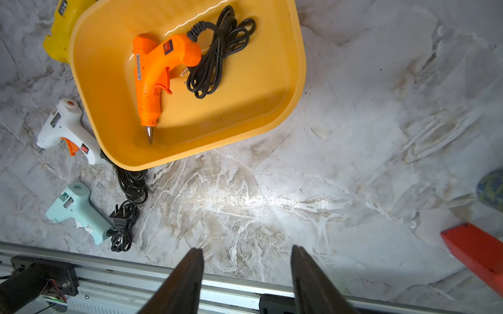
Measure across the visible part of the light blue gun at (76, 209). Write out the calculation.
Real size: about 10.8 cm
Edges: (59, 195), (106, 234)
Size in the image = sqrt((106 - 59)^2 + (234 - 195)^2) = 61 px
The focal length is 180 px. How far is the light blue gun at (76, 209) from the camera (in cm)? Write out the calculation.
Depth = focal length * real size / size in the image = 180 * 10.8 / 61 = 31.9 cm
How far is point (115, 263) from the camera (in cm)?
35.0
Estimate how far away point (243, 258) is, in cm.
26.8
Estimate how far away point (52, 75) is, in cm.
29.5
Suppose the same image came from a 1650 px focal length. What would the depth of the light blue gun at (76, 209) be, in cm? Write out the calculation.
Depth = focal length * real size / size in the image = 1650 * 10.8 / 61 = 292.1 cm
